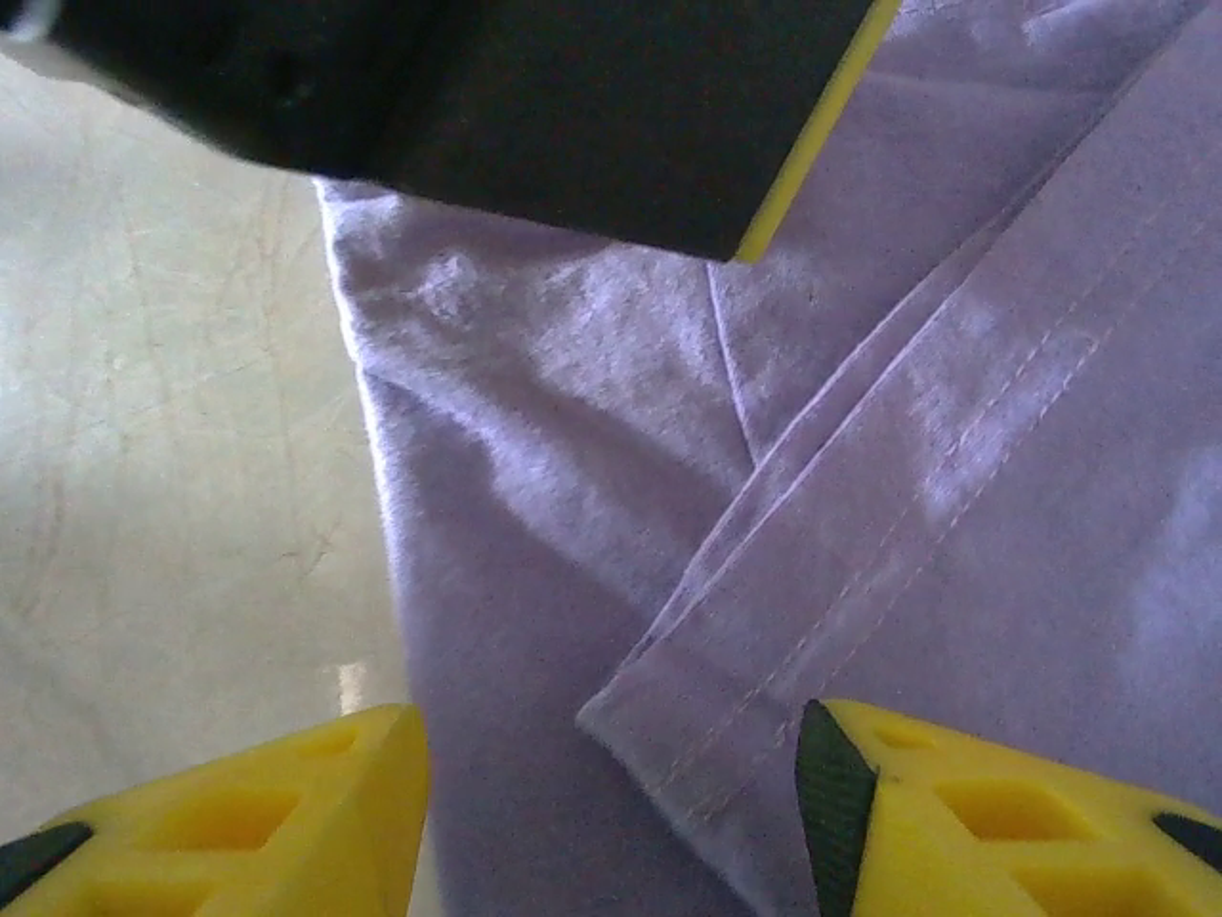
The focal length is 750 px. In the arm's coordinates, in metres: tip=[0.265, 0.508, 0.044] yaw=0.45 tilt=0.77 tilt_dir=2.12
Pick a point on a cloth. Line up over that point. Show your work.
Cloth: at (898, 463)
Spot straight below the gripper: (628, 735)
Offset right in the picture ≈ 0.043 m
Offset up in the picture ≈ 0.039 m
Picture right, in the arm's axes = (cos(yaw), sin(yaw)) = (cos(0.45), sin(0.45)) = (0.900, 0.435)
Picture up, in the arm's axes = (-sin(yaw), cos(yaw)) = (-0.435, 0.900)
Move = offset right * picture right + offset up * picture up = 0.043 * (0.900, 0.435) + 0.039 * (-0.435, 0.900) = (0.022, 0.054) m
New position = tip + move = (0.265, 0.508) + (0.022, 0.054) = (0.287, 0.562) m
Length of the move = sqrt(0.022^2 + 0.054^2) = 0.058 m
Lined up to begin with (within 0.02 m)? 0.058 >= 0.02, so no
